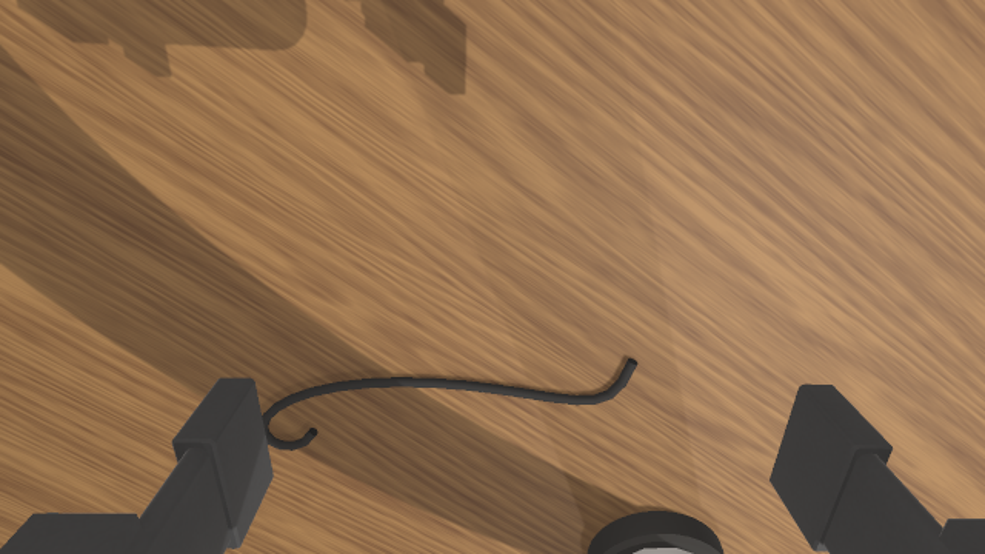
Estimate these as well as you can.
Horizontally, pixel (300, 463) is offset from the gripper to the left.
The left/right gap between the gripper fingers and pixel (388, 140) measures 2.1 inches left.
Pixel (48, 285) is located 12.4 inches from the end effector's fingertips.
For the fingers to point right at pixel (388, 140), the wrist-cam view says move up.
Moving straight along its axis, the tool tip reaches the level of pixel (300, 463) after 7.0 inches.
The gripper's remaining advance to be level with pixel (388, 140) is 6.6 inches.
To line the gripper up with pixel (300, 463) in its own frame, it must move 7.0 inches down.
